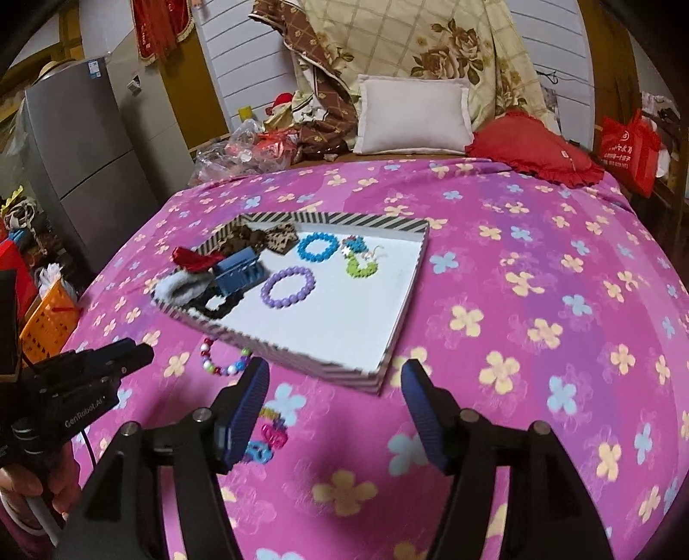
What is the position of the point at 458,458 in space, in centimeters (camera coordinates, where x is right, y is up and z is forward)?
(3.7, -4.7, 5.9)

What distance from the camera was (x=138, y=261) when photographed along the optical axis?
543mm

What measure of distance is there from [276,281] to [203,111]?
131.8cm

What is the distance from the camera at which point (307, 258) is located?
0.352m

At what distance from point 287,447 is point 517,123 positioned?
0.930 m

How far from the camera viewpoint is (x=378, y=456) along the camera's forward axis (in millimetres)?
170

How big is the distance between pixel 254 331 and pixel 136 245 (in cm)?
63.5

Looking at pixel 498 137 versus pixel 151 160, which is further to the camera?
pixel 151 160

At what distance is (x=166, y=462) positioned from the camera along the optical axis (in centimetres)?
5.9

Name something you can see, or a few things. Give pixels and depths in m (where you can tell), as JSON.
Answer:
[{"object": "grey fridge", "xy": [86, 147]}, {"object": "bright charm bracelet", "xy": [269, 435]}, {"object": "purple bead bracelet", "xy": [287, 287]}, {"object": "red bag", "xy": [629, 149]}, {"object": "orange basket", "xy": [48, 319]}, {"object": "striped shallow tray", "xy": [332, 368], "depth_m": 0.192}]

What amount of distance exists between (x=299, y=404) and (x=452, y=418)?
16.8cm

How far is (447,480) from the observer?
0.468 ft

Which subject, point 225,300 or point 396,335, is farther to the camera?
point 225,300

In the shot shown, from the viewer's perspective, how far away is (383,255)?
33.1 cm

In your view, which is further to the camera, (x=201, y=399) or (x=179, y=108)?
(x=179, y=108)

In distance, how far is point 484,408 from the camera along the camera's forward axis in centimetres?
17.4

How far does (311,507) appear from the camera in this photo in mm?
149

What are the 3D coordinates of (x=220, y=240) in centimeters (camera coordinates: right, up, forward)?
(-18.8, 9.2, 40.7)
